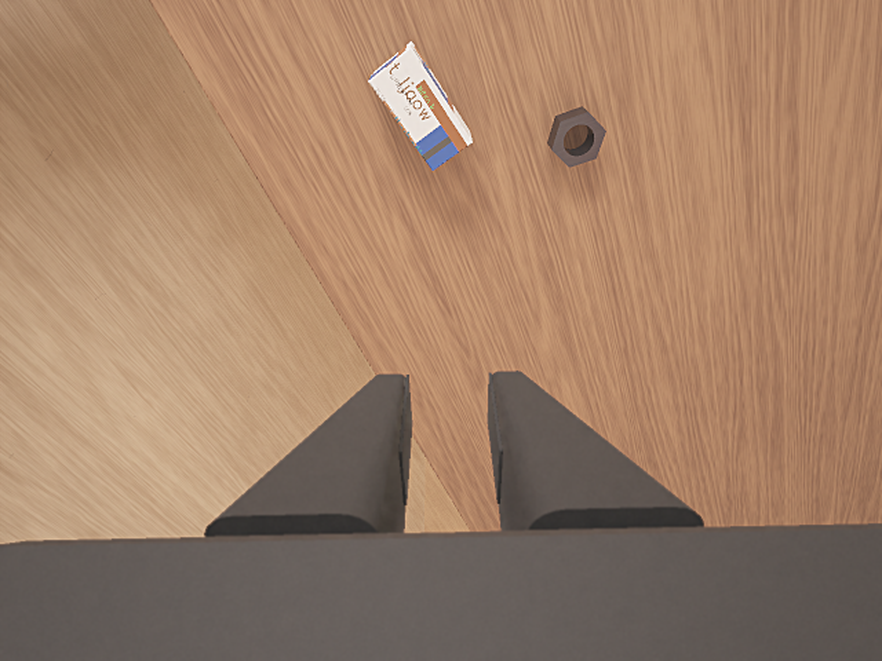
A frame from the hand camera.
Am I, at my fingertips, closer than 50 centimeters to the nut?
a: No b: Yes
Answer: b: Yes
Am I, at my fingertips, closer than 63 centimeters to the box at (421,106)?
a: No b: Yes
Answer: b: Yes
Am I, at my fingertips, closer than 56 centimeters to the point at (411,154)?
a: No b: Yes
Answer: b: Yes
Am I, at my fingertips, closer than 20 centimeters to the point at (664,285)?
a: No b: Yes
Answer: a: No
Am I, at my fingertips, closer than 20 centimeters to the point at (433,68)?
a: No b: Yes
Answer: a: No
